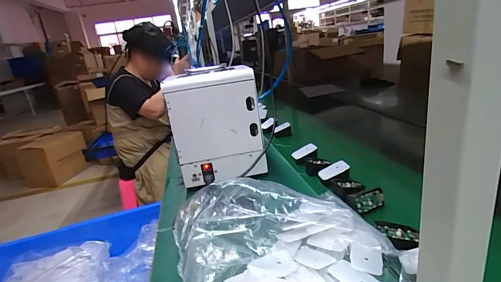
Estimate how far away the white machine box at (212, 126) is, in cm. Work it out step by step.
Edges: (204, 67), (229, 179)
Real size ≈ 28.8 cm
Size in pixels = √((229 - 204)² + (179 - 67)²) = 115 px
Focal length ≈ 300 px
Distance from the camera = focal length · real size / size in pixels = 300 · 28.8 / 115 = 75.1 cm
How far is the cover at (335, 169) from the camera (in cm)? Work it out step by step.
Edges: (319, 177), (346, 163)
Real size ≈ 7.3 cm
Size in pixels = √((346 - 319)² + (177 - 163)²) = 30 px
Distance from the camera = focal length · real size / size in pixels = 300 · 7.3 / 30 = 73.0 cm
